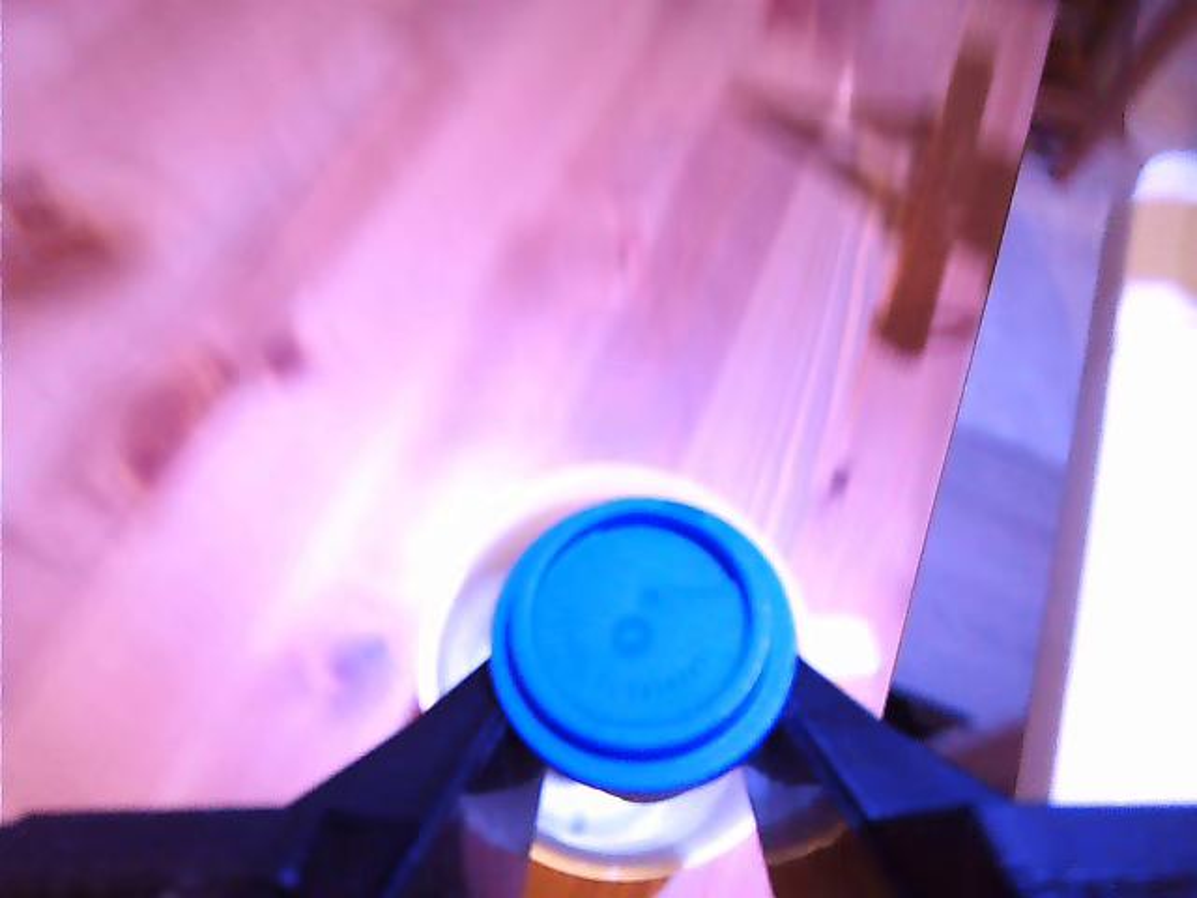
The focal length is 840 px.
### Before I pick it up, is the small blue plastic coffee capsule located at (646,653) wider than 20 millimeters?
yes

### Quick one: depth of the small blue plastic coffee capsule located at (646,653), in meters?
0.088 meters

